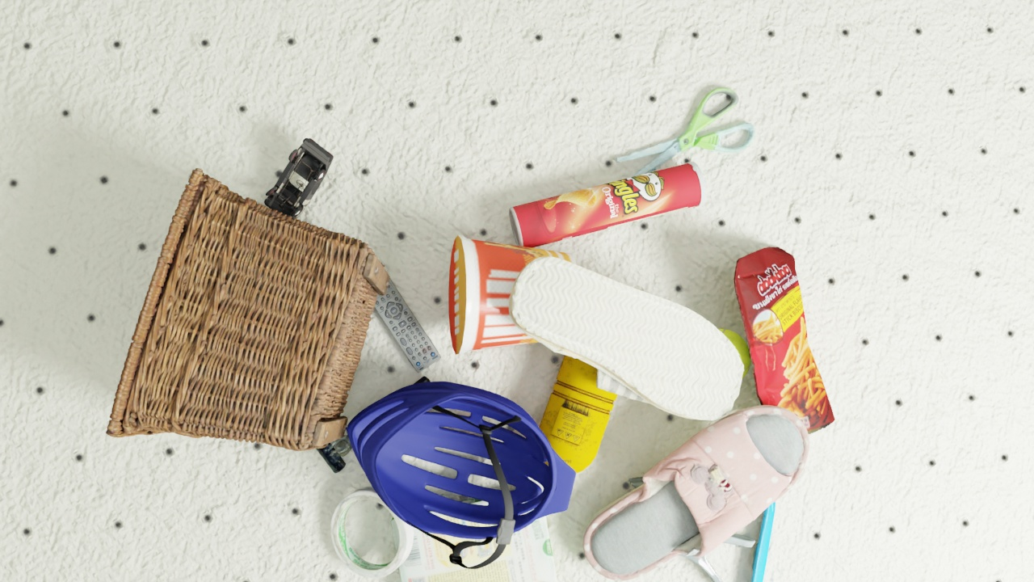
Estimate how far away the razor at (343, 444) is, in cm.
81.6
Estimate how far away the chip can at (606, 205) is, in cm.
83.2
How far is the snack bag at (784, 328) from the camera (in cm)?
82.9
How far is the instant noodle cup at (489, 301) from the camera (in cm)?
79.0
